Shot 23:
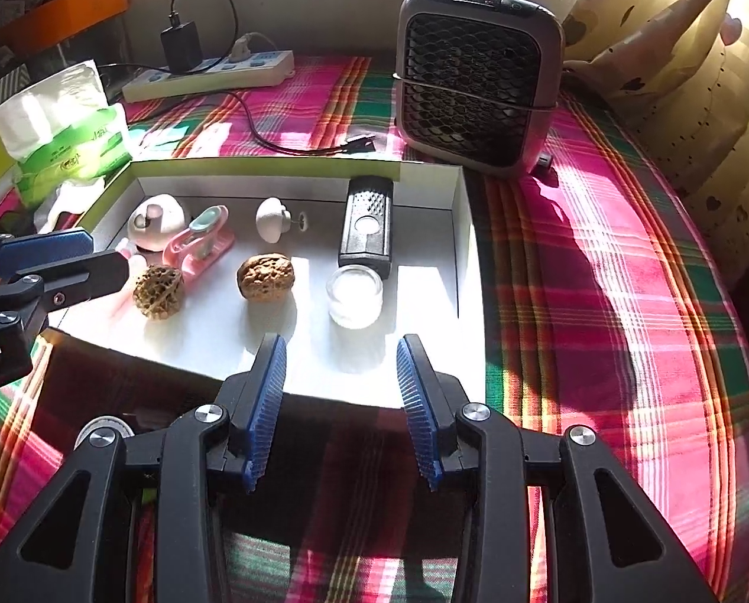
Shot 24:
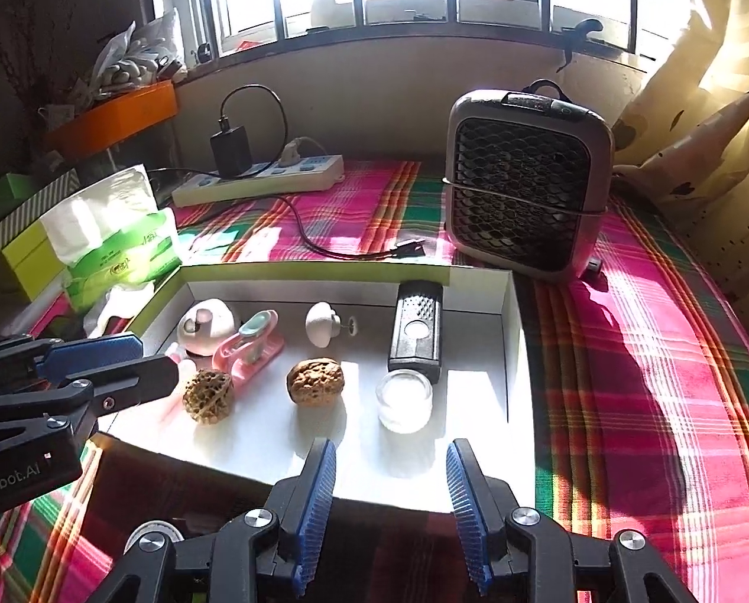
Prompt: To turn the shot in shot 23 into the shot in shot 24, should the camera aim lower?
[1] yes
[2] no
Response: 2

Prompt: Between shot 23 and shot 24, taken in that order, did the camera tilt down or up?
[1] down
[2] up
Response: 2

